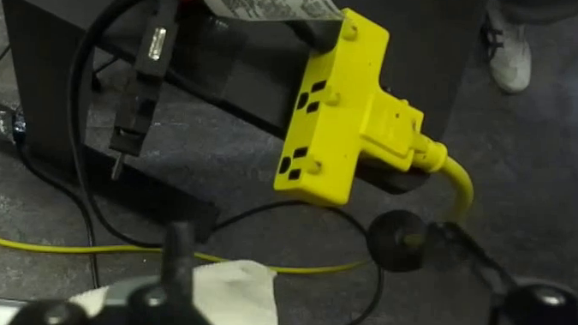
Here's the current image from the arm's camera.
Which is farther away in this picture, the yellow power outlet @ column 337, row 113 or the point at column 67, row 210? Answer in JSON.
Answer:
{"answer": "point at column 67, row 210"}
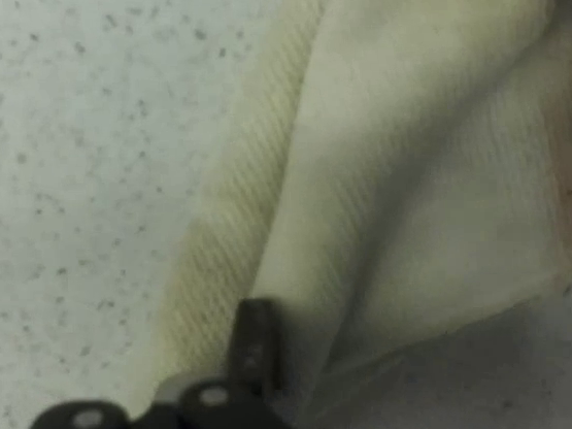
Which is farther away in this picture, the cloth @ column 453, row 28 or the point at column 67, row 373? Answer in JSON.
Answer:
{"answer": "point at column 67, row 373"}
